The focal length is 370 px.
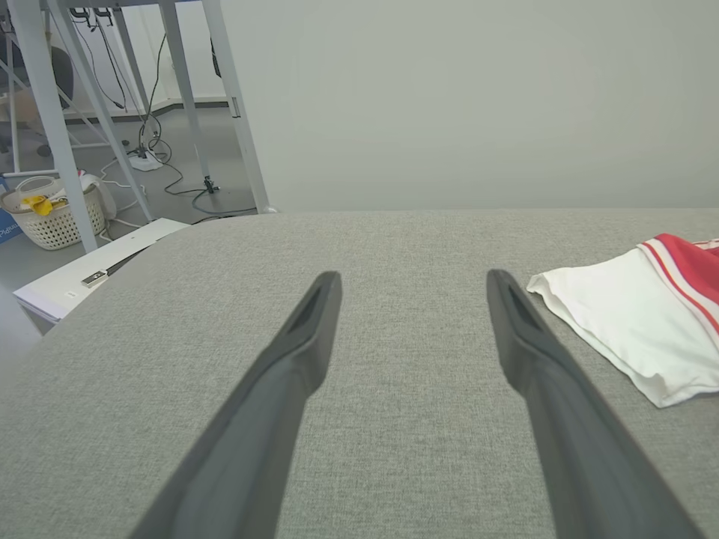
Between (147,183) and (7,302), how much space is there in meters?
0.685

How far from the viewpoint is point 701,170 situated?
1.651 feet

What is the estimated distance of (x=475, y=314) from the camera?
0.255m

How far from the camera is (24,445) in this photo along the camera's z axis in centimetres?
22.4

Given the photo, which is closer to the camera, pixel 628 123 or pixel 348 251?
pixel 348 251

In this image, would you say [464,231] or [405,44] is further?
[405,44]

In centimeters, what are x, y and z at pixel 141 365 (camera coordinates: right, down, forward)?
(-14.6, 6.5, 26.1)

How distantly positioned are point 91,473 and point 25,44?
0.915m

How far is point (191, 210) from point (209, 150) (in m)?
0.660

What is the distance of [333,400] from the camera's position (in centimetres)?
21.7

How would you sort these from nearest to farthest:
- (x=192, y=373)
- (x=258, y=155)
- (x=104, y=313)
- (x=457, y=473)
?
(x=457, y=473) < (x=192, y=373) < (x=104, y=313) < (x=258, y=155)

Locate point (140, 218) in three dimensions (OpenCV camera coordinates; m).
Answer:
(-0.698, -0.166, 1.225)

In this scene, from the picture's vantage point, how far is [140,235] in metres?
0.817

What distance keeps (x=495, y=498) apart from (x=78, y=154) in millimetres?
2380

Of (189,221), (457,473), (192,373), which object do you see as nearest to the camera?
(457,473)

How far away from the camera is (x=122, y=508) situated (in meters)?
0.186

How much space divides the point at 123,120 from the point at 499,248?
2.513 meters

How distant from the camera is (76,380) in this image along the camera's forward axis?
0.261 meters

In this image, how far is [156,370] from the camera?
0.838ft

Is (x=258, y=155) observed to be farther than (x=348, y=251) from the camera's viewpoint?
Yes

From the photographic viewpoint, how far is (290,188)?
2.224ft

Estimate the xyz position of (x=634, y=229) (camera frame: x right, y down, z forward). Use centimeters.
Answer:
(27.5, -4.0, 33.5)

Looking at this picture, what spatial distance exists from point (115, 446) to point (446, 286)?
23.1cm
